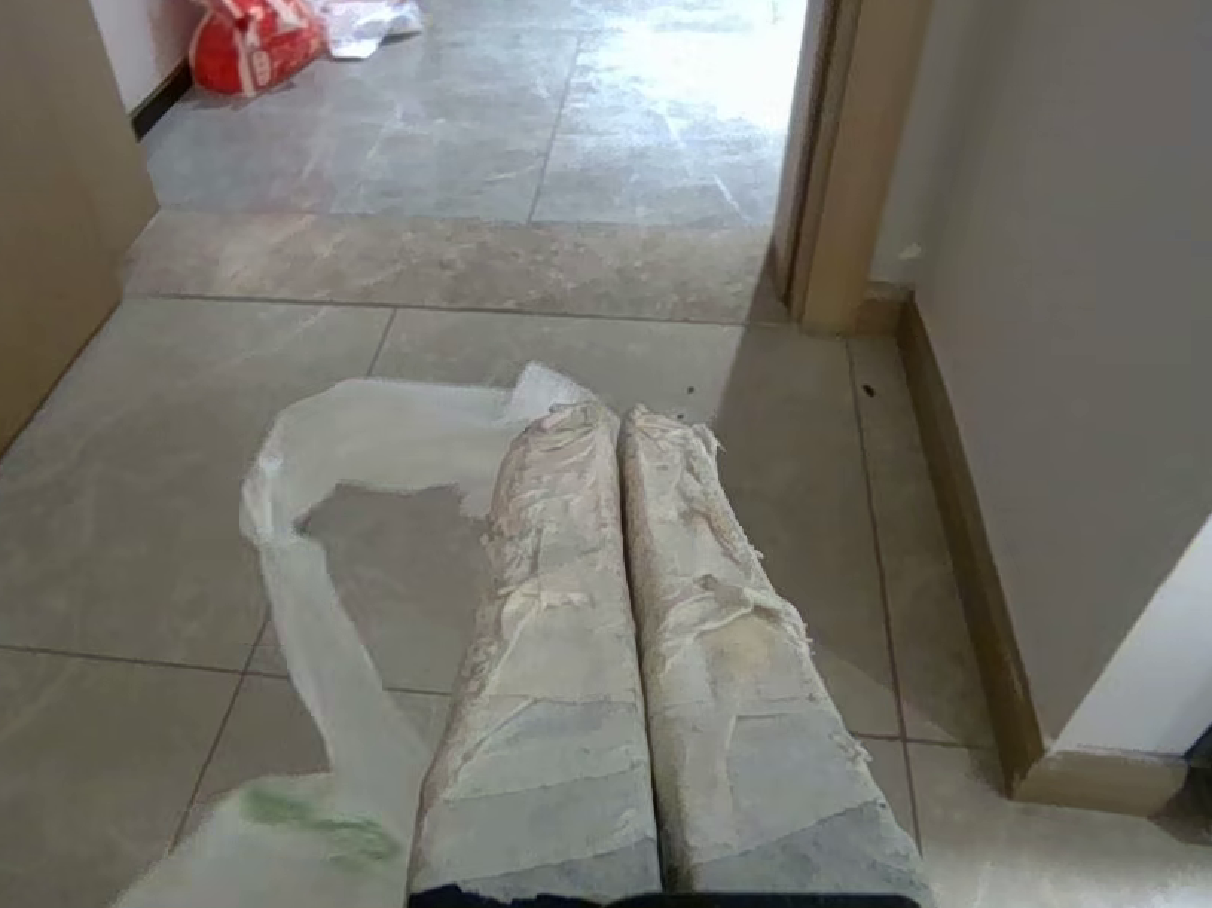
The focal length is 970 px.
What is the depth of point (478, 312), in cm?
132.7
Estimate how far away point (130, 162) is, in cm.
139.1
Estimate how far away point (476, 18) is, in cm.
213.8
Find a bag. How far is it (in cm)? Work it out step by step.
Pixel: (258, 34)
Opposite edges: (196, 29), (306, 2)
Apparent size = sqrt((306 - 196)^2 + (29 - 2)^2) = 113 px
Real size: about 22.2 cm
Depth = focal length * real size / apparent size = 970 * 22.2 / 113 = 190.6 cm
